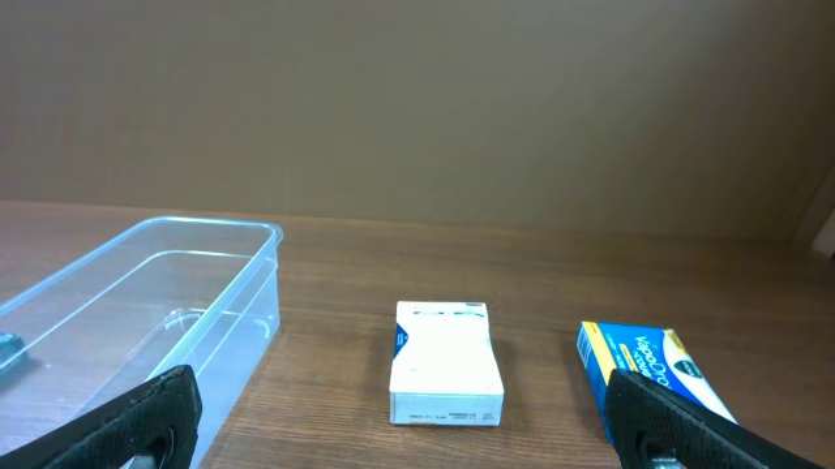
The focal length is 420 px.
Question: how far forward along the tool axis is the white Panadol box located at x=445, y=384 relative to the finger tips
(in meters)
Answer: About 0.152 meters.

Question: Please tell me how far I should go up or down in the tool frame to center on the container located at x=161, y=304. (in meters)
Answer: The up/down offset of the container located at x=161, y=304 from the tool axis, in the gripper frame, is 0.154 meters down.

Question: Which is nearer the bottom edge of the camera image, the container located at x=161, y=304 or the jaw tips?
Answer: The jaw tips are nearer the bottom of the camera image than the container located at x=161, y=304.

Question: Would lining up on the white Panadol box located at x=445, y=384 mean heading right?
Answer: yes

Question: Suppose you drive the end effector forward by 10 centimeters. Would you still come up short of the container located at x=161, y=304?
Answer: yes

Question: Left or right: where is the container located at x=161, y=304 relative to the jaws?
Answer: My answer: left.

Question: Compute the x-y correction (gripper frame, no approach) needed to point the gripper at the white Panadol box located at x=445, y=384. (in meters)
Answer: It's 0.021 meters to the right and 0.147 meters down.

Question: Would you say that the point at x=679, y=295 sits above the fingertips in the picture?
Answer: Yes.

